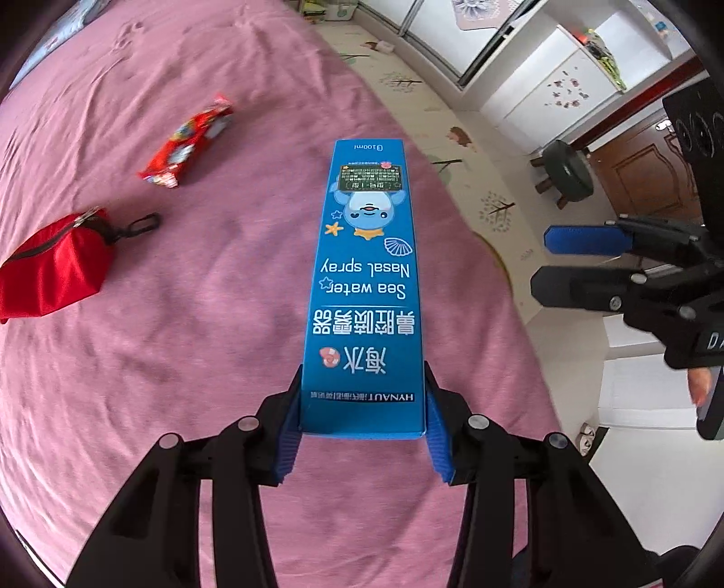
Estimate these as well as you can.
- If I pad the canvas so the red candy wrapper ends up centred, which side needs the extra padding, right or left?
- left
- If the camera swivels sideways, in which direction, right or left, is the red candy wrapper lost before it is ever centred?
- right
